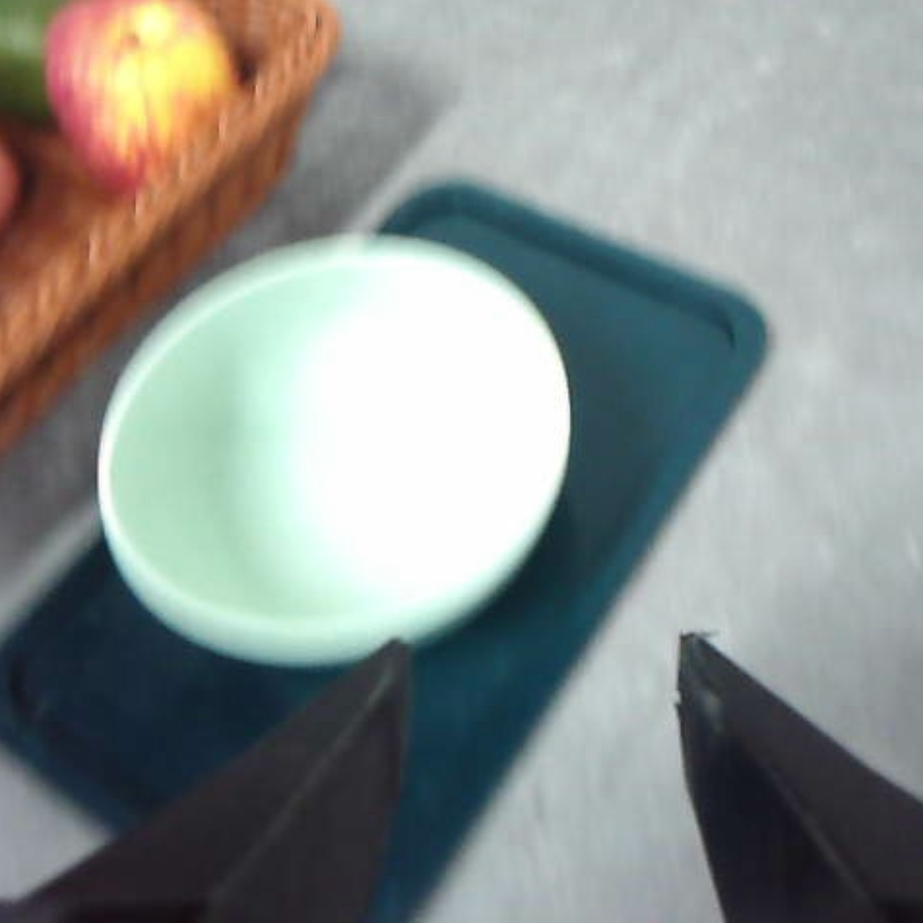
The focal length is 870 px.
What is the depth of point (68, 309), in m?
0.27
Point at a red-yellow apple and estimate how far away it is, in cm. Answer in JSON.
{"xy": [138, 61], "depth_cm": 30.9}
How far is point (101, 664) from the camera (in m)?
0.28
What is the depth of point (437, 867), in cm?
24.3
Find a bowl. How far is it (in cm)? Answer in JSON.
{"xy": [332, 462], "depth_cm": 29.7}
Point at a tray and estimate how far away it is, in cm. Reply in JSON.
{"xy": [117, 708], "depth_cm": 27.2}
